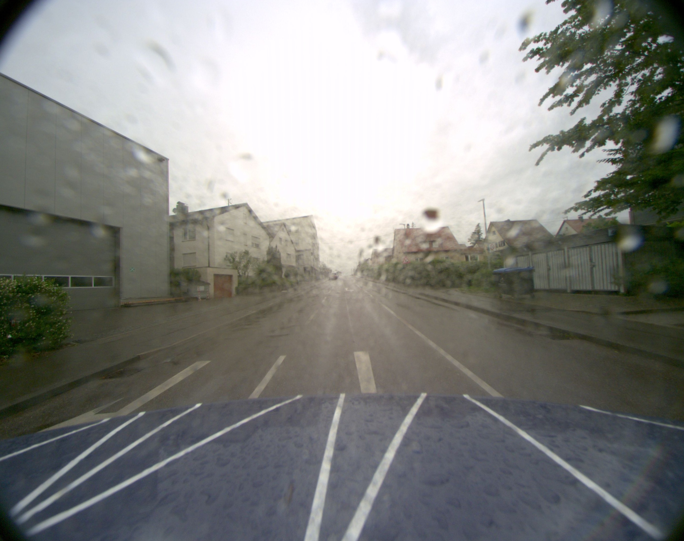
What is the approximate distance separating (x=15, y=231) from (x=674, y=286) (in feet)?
81.9

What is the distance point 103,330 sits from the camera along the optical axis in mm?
7917

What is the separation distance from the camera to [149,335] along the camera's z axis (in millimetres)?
7076

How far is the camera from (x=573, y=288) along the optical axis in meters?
9.29

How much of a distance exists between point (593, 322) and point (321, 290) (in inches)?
771

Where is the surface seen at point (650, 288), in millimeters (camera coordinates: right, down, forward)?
(8764, 423, 6854)

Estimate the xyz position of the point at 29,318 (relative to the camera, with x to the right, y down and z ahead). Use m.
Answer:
(-6.48, 0.92, 4.96)

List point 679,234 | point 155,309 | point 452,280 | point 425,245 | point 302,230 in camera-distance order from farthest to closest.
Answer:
point 302,230 → point 425,245 → point 452,280 → point 155,309 → point 679,234

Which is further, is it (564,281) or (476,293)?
(476,293)

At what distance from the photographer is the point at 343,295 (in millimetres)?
17374

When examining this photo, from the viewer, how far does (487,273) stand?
1490 centimetres

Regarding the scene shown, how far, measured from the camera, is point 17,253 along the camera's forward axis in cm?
1128

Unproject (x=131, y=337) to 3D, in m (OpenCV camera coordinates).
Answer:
(-6.11, 1.85, 6.93)

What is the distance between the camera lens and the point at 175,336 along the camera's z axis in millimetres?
7140

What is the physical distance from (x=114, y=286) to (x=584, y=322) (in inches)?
1048

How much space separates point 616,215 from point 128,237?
23.5 m

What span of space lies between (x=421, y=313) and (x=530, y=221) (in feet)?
172

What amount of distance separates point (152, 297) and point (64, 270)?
4.50 meters

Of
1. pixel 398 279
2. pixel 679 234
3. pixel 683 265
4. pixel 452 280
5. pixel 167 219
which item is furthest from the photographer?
pixel 398 279

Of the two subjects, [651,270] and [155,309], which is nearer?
[651,270]

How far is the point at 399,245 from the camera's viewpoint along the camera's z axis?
46027mm

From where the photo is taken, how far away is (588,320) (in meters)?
6.45

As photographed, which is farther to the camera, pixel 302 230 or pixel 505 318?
pixel 302 230
